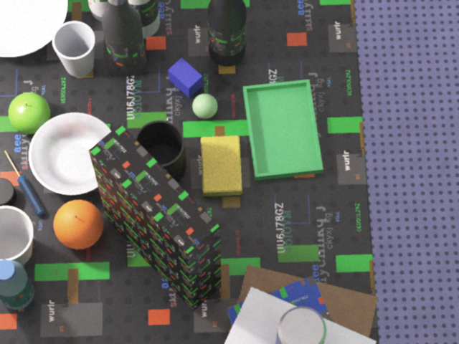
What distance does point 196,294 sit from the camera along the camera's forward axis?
191.0 cm

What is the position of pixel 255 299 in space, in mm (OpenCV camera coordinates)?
(38, 187, 1897)

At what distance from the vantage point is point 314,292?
1.928m

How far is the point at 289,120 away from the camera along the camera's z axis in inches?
82.03

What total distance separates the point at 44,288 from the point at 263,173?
0.381m

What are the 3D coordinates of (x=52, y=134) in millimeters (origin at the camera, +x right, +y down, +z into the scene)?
(-279, -60, 2057)

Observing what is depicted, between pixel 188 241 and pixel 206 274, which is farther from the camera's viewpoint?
pixel 206 274

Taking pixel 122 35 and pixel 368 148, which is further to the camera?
pixel 368 148

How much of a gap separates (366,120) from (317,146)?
939 millimetres

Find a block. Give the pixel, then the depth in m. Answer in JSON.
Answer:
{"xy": [185, 77], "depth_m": 2.074}

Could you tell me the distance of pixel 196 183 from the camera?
204.7 cm

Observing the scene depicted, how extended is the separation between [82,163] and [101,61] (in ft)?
0.600

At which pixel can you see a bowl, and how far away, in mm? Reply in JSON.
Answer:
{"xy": [67, 153], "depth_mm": 2062}

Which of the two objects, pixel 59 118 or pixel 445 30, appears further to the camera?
pixel 445 30

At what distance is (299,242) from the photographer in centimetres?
201.2

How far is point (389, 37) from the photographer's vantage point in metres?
3.049

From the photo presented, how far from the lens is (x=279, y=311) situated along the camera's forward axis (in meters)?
1.890

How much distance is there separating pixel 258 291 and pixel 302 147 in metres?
0.279

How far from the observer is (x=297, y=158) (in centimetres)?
205.9
